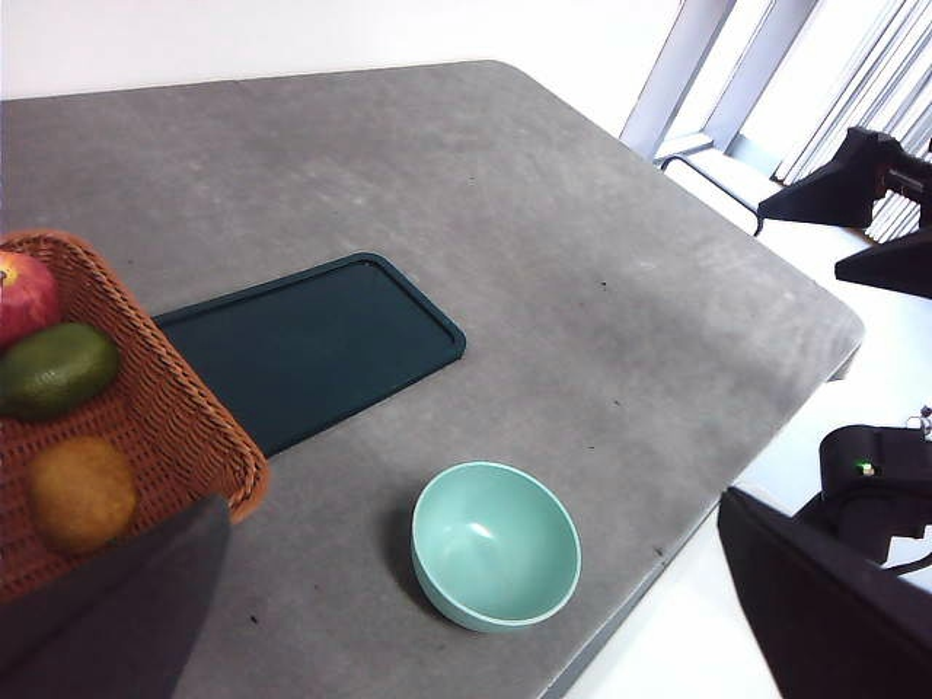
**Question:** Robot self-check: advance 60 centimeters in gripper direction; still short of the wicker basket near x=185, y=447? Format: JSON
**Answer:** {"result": false}

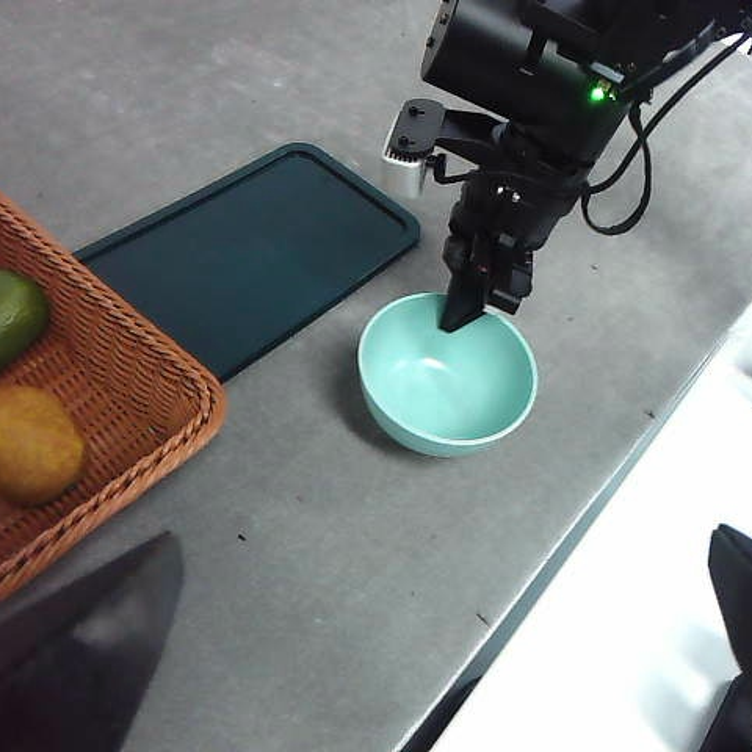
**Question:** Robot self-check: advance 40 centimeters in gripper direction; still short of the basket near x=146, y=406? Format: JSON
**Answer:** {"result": false}

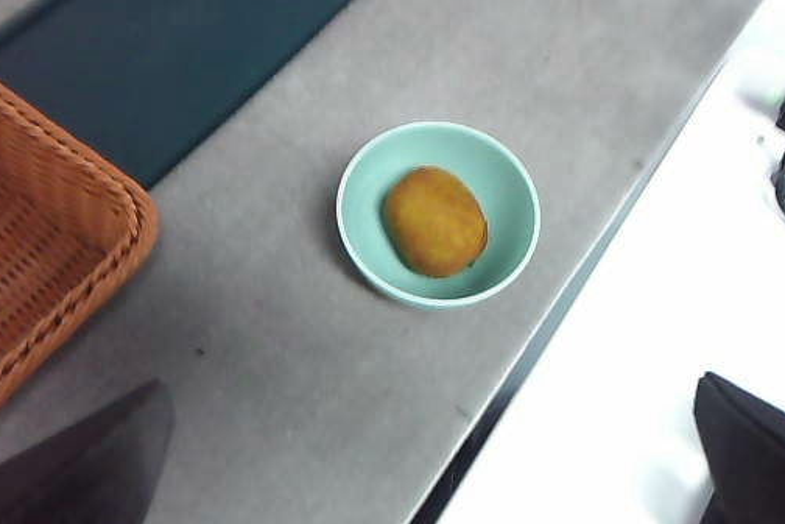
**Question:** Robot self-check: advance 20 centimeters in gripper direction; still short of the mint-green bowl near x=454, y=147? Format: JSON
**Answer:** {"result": true}

